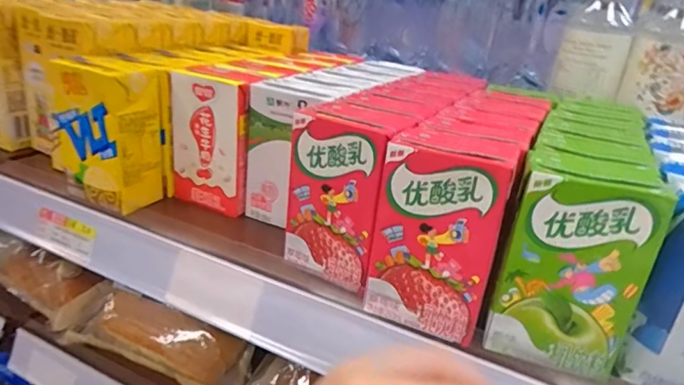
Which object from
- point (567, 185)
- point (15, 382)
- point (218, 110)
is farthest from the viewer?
point (15, 382)

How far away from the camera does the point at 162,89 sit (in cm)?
36.5

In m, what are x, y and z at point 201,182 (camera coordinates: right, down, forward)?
(-0.114, -0.008, 0.395)

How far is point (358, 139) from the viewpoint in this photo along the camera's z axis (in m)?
0.274

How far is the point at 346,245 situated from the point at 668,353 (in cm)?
17.5

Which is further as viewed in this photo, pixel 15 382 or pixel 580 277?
pixel 15 382

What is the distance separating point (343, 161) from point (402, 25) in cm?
32.4

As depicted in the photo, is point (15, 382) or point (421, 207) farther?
point (15, 382)

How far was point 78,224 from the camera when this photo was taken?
37.4 centimetres

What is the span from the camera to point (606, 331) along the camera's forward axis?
0.803 ft

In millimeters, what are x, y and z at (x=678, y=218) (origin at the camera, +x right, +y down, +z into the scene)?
(157, 12, 228)

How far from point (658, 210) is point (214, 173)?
0.292 m

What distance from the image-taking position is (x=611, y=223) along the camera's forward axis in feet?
0.755

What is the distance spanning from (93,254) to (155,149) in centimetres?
9.1

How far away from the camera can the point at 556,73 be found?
1.578ft

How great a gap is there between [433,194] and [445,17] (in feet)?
1.076

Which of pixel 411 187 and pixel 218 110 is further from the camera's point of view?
pixel 218 110

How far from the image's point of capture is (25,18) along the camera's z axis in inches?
16.26

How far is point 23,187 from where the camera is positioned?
402 millimetres

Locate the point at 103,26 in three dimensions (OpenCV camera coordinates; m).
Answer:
(-0.196, -0.136, 0.400)

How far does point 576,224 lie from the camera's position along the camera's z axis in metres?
0.235

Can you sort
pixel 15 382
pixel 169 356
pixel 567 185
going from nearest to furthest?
pixel 567 185 → pixel 169 356 → pixel 15 382

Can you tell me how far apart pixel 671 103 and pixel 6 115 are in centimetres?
60.9
